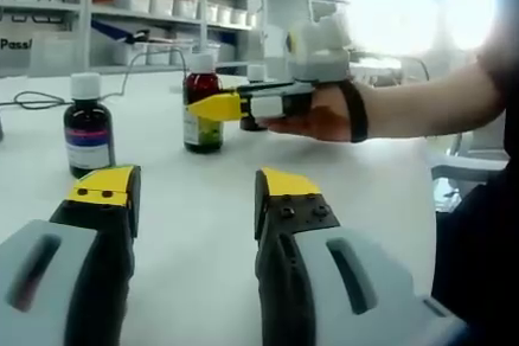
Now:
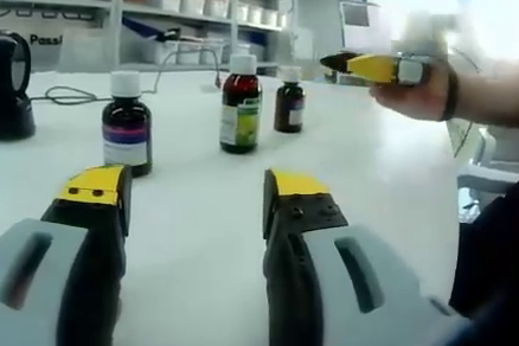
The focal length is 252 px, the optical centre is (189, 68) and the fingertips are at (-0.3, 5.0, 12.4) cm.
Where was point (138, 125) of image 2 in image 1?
[99, 127]
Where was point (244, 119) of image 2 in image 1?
[206, 118]
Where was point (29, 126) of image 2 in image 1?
out of view
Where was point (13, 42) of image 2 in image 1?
out of view
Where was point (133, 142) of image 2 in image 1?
[94, 145]
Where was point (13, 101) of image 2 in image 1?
out of view
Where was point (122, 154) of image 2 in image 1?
[86, 157]
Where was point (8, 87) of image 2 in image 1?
out of view
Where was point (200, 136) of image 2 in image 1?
[166, 137]
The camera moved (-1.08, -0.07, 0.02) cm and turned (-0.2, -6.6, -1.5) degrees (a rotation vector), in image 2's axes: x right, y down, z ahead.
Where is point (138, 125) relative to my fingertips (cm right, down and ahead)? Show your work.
Same point in image 1: (99, 127)
Lens distortion: small
Corrected for the turn = (99, 127) rotated by (0.2, 6.6, 1.5) degrees = (129, 122)
Parallax in x = 129 - 138 = -9 px, too small to triangulate
Depth ≈ 22.2 cm
Right of the camera ≈ -4.6 cm
Down from the camera ≈ 5.2 cm
Offset = (right, down, depth) - fingertips = (-4.6, 5.2, 22.2) - (-0.3, 5.0, 12.4) = (-4.3, 0.2, 9.8) cm
If I closed now, would that point be between the fingertips? no
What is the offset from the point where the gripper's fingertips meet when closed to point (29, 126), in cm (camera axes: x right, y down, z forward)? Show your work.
Same point in image 1: out of view, so can't triangulate
Depth ≈ 27.7 cm
Right of the camera ≈ -21.1 cm
Down from the camera ≈ 7.6 cm
Offset = (right, down, depth) - fingertips = (-21.1, 7.6, 27.7) - (-0.3, 5.0, 12.4) = (-20.8, 2.6, 15.3) cm
If I closed now, would that point be between the fingertips? no
